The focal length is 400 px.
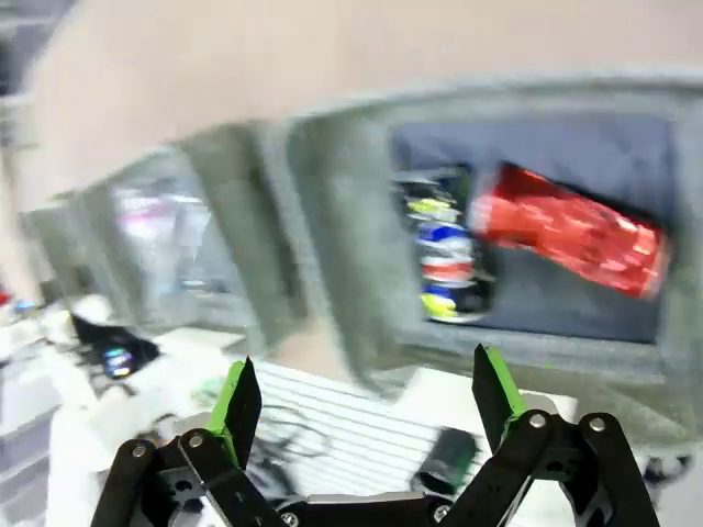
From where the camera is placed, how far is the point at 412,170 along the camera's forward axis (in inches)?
11.94

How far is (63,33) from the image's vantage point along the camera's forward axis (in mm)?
529

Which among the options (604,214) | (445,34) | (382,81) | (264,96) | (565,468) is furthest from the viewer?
(264,96)

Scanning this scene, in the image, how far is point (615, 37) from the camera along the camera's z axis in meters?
0.193

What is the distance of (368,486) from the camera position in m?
0.730

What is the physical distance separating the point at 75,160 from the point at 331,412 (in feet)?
2.307

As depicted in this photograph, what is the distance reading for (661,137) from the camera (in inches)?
7.68

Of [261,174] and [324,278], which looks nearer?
[324,278]

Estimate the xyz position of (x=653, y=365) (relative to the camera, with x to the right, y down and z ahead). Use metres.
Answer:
(0.236, 0.074, 0.244)

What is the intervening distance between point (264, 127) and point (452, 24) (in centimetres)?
20.3

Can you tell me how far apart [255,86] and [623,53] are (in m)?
0.324

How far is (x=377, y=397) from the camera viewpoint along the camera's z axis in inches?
12.09

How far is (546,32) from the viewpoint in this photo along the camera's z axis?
0.714 feet

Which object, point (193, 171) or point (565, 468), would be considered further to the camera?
point (193, 171)

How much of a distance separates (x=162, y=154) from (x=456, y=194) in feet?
0.814

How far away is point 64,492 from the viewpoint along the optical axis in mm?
538

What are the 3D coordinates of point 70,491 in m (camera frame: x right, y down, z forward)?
(-0.541, 0.424, 0.546)

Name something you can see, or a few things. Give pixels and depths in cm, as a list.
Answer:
- red can (571, 230): 22.4 cm
